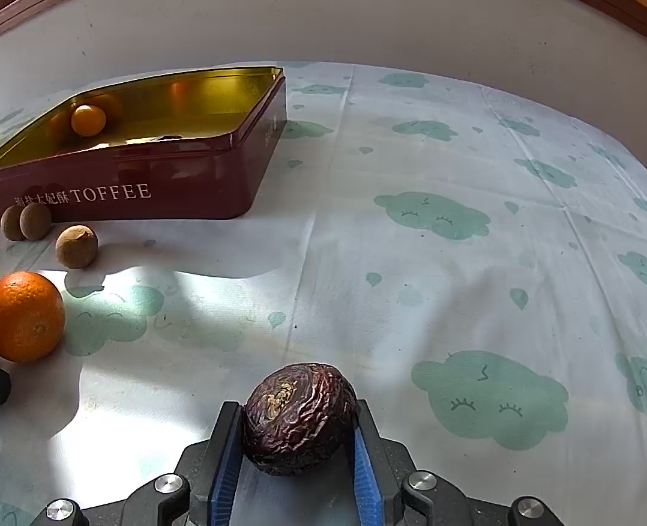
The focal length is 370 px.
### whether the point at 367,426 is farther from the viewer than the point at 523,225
No.

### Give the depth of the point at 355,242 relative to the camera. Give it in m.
0.194

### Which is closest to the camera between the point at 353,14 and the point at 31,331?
point at 31,331

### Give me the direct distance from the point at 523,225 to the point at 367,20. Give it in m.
0.512

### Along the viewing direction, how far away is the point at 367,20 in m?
0.541

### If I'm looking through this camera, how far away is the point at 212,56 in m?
0.615

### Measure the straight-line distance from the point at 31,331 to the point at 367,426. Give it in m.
0.138

